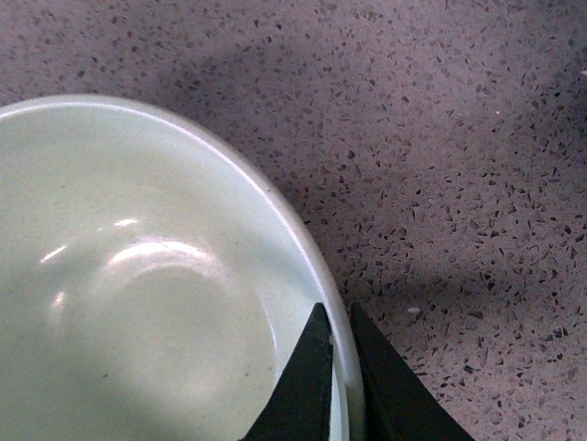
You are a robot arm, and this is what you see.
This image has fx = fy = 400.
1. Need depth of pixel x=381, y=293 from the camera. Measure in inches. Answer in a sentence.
The camera is separated from pixel x=381, y=293 by 5 inches.
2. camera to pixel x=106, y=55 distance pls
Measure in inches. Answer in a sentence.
Pixel x=106, y=55 has a depth from the camera of 6 inches.
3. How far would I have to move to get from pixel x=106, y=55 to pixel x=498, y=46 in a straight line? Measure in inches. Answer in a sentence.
A string stretched from pixel x=106, y=55 to pixel x=498, y=46 would measure 6 inches.
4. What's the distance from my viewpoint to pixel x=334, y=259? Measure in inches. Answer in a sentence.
The camera depth at pixel x=334, y=259 is 5 inches.
